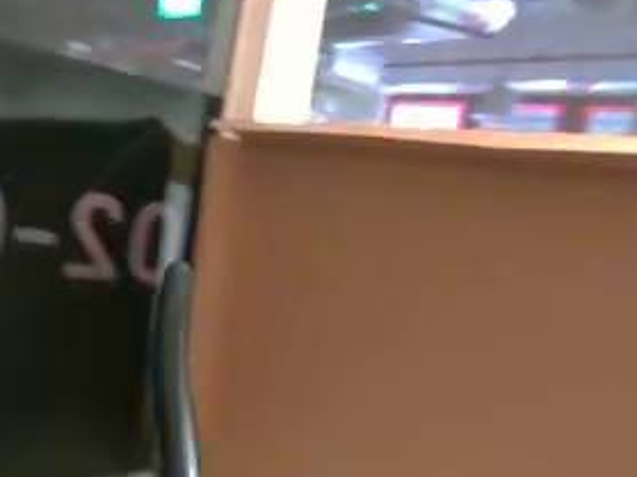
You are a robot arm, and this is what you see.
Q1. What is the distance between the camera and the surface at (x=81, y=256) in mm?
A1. 485 mm

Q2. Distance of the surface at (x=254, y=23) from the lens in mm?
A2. 489 mm

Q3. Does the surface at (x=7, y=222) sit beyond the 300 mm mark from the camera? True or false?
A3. True

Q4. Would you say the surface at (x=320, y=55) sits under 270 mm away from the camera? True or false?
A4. False

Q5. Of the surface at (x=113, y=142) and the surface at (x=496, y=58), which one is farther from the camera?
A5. The surface at (x=496, y=58)

